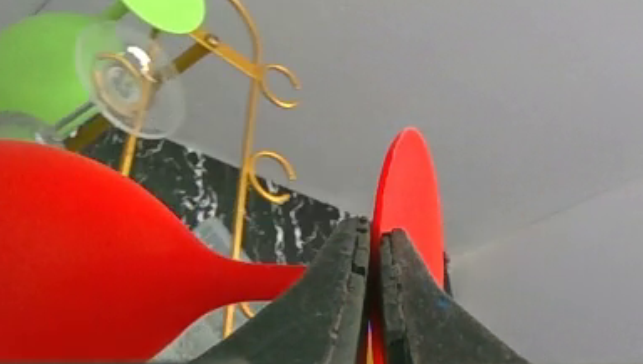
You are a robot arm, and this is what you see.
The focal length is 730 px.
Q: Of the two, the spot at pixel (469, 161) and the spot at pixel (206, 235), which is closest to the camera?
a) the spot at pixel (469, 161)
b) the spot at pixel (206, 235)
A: b
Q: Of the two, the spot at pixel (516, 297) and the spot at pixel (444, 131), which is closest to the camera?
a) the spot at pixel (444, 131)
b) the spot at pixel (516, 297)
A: a
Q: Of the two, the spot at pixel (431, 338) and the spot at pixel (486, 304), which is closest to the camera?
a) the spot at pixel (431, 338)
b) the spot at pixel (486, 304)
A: a
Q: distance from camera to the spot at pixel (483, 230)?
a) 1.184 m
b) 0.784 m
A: a
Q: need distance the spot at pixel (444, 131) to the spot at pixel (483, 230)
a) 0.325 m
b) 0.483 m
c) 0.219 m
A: a
